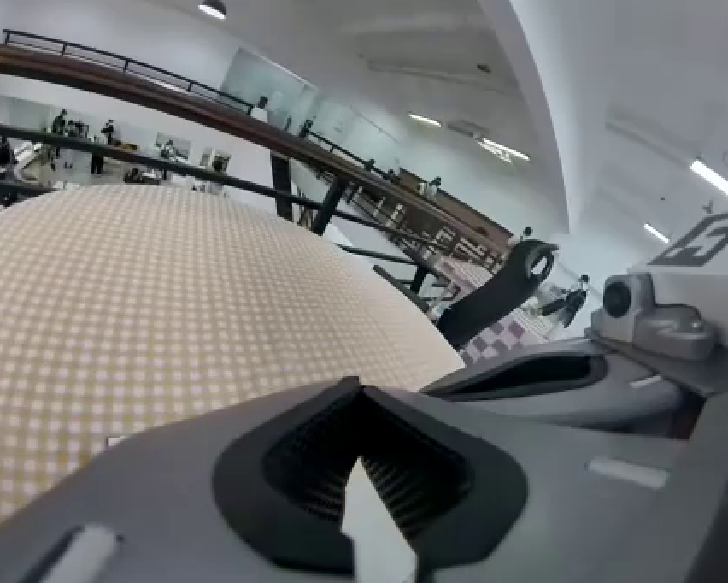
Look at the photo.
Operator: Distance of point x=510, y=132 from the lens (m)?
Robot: 4.69 m
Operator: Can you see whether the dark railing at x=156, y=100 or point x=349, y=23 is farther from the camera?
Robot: Point x=349, y=23
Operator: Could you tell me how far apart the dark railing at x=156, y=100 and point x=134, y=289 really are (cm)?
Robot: 64 cm
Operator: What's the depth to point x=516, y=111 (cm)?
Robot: 385 cm
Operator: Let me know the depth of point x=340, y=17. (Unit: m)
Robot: 3.89 m
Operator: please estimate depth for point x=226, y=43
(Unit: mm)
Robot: 4094 mm
